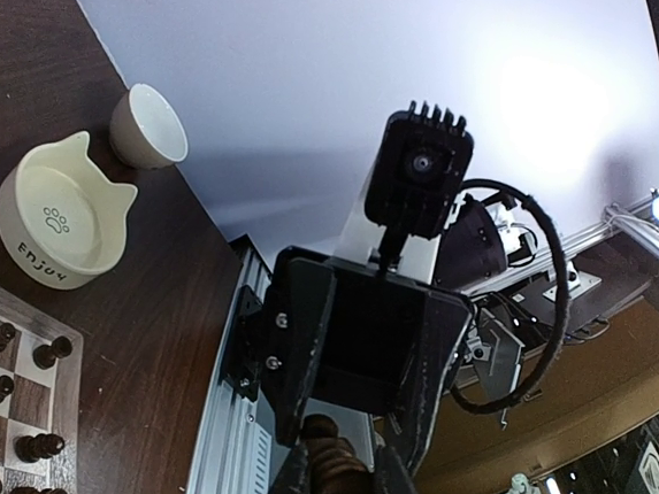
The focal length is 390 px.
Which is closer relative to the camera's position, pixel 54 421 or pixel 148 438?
pixel 54 421

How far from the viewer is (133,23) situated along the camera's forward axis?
0.52m

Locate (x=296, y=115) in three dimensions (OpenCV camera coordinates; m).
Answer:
(-0.055, -0.215, 0.609)

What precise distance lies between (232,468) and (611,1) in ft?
3.12

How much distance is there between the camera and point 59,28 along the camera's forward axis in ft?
1.23

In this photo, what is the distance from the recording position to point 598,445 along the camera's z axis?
2.26 m

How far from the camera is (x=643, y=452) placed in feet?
9.76

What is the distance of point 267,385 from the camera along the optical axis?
15.9 cm

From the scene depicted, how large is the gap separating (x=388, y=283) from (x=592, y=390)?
2962mm

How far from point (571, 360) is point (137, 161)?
3095 millimetres

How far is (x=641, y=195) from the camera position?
0.68 meters

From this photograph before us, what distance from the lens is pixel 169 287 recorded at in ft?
1.42

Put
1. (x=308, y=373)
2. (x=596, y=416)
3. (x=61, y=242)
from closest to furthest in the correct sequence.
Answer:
(x=308, y=373)
(x=61, y=242)
(x=596, y=416)

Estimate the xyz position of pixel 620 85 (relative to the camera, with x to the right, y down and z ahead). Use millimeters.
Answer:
(568, -326, 569)

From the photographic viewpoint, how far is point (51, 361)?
0.667ft

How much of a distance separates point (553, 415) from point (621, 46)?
254.8 centimetres

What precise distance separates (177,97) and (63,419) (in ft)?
1.75

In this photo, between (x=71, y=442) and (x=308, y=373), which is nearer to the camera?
(x=308, y=373)

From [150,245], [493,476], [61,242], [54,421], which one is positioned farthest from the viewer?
[493,476]

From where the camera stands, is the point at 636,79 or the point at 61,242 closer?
the point at 61,242

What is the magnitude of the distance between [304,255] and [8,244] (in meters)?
0.24

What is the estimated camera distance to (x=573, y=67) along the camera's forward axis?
0.56 m

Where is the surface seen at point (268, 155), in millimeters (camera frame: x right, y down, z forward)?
(-103, -155, 640)
